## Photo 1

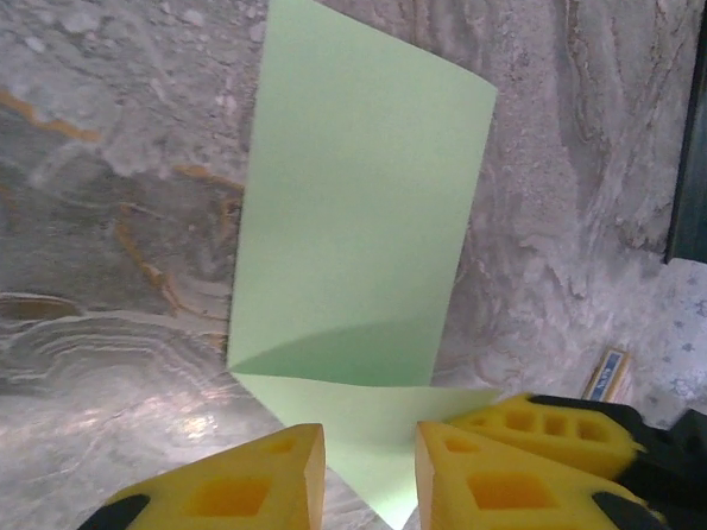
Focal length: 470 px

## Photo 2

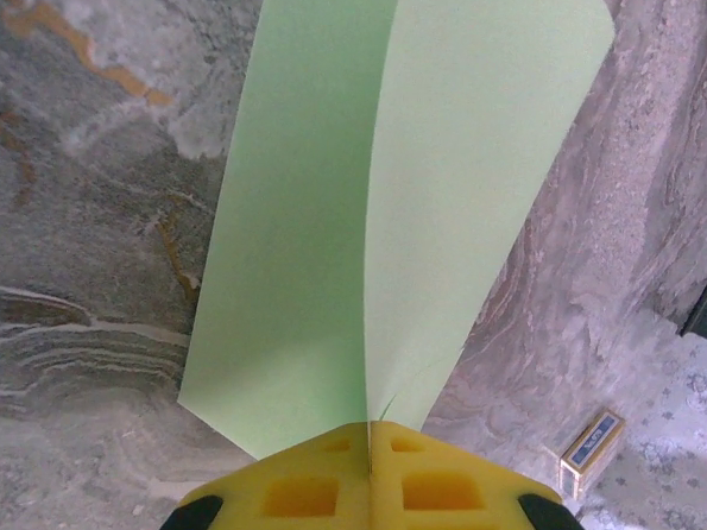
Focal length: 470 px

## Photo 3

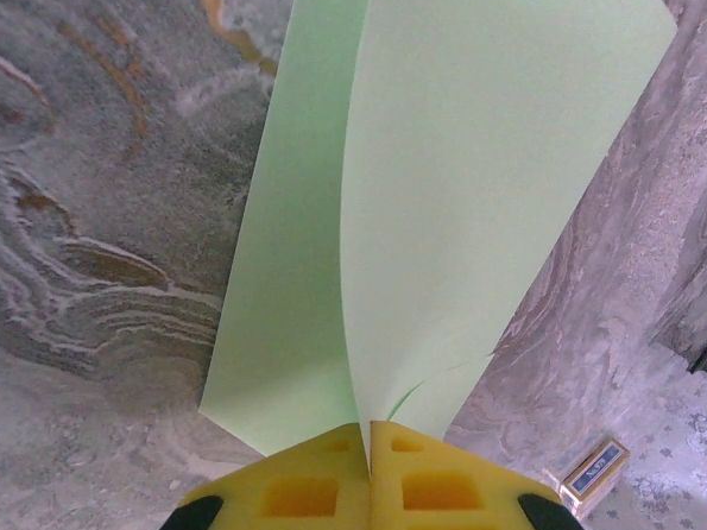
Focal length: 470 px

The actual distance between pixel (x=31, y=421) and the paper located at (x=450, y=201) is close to 8.5 centimetres.
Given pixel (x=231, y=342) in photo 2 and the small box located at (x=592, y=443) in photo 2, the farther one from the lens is the small box located at (x=592, y=443) in photo 2.
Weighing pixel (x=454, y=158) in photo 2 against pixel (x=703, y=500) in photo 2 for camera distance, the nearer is pixel (x=454, y=158) in photo 2.
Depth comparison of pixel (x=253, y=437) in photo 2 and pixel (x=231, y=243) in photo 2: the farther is pixel (x=253, y=437) in photo 2.
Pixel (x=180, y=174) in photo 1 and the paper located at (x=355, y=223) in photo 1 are 5.9 centimetres apart.
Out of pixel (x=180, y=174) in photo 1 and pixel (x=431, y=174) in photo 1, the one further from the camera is pixel (x=431, y=174) in photo 1.
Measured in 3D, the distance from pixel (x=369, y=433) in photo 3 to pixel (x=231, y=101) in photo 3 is 5.8 centimetres.
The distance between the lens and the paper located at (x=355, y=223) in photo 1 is 15.0 centimetres.
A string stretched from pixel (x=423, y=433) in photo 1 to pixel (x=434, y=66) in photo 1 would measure 12.3 centimetres.
